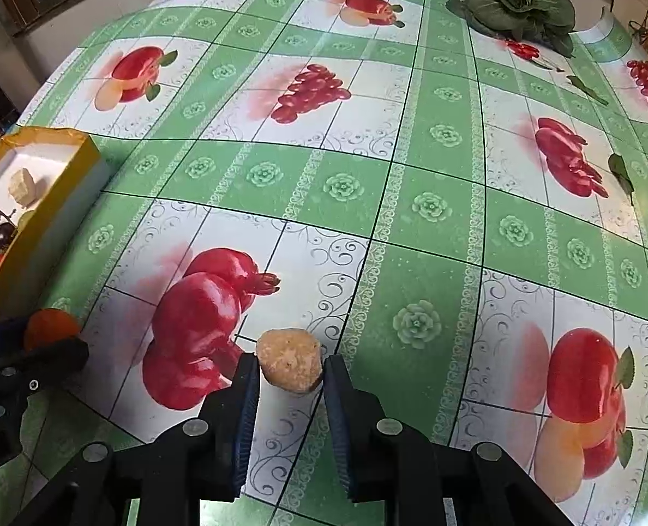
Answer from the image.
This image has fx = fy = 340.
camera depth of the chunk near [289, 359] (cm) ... 11.3
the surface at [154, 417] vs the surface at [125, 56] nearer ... surface at [154, 417]
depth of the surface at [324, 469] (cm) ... 12.2
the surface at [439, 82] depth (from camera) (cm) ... 24.7
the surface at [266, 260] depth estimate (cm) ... 17.2
